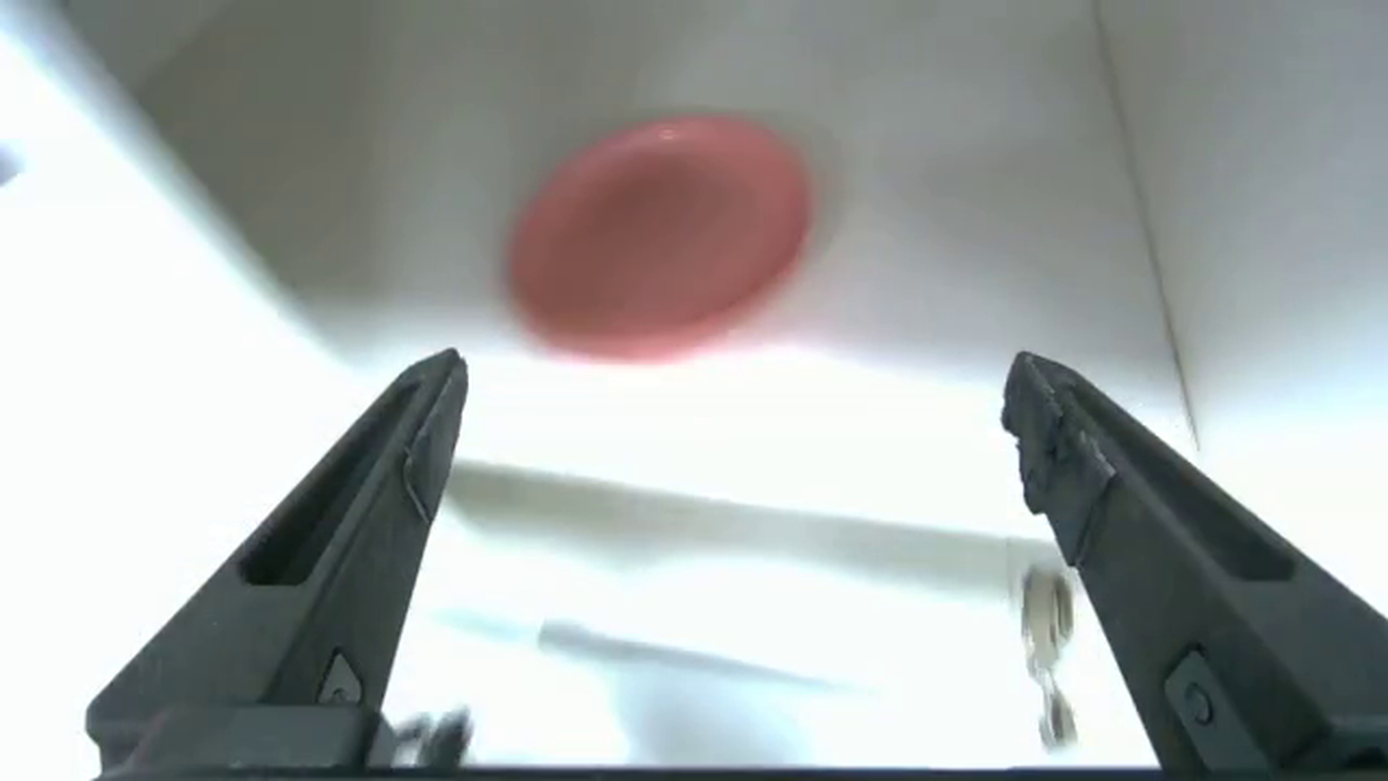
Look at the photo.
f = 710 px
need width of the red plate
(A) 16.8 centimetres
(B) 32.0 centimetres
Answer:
A
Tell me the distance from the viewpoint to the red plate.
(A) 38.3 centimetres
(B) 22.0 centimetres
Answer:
A
